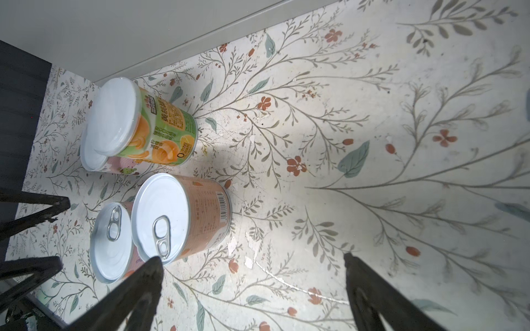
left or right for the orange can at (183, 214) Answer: left
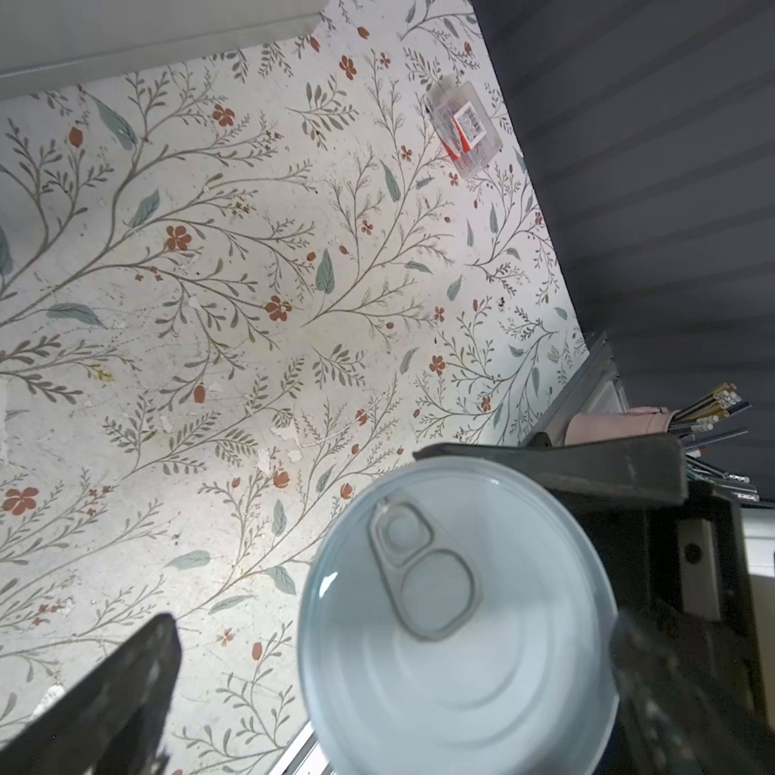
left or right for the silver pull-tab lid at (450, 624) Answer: right
